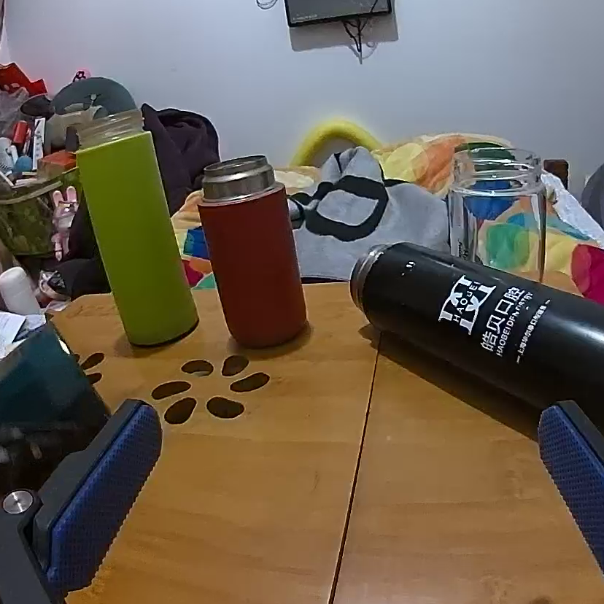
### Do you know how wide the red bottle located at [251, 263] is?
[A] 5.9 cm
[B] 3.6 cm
A

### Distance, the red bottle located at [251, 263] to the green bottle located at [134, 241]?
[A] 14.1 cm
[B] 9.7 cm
B

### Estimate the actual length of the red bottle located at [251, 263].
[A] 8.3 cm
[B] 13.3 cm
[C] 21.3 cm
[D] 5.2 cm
B

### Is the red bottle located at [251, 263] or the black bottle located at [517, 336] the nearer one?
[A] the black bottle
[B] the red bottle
A

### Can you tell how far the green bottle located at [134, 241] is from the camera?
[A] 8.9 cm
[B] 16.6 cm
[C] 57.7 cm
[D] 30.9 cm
D

